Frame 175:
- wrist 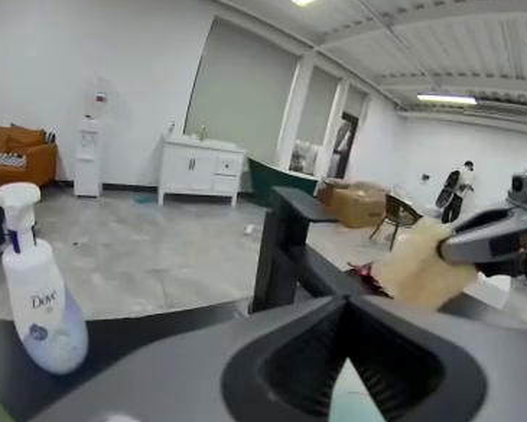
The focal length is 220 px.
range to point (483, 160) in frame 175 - 9.0 ft.
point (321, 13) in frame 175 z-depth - 7.4 ft.
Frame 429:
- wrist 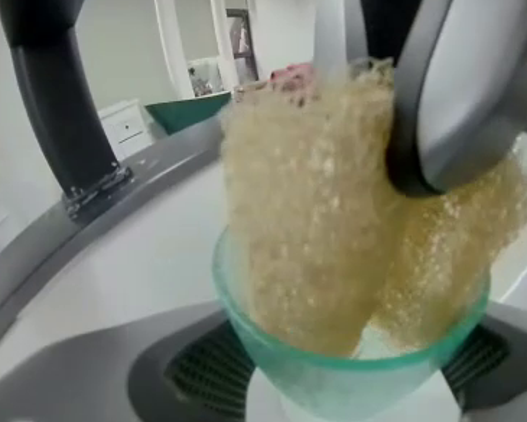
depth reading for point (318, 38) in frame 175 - 9.4 ft.
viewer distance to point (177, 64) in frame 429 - 9.5 ft.
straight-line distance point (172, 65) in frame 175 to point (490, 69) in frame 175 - 14.7 ft.
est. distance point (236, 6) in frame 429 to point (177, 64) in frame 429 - 5.7 ft.
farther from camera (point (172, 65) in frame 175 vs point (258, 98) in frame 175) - Point (258, 98) in frame 175.
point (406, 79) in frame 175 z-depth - 10.0 ft.
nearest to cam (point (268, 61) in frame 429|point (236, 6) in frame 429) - Point (236, 6) in frame 429.
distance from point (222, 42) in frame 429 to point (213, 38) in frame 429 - 0.6 ft.
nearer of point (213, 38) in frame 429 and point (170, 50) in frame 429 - Point (170, 50) in frame 429.
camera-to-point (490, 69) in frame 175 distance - 5.1 ft.
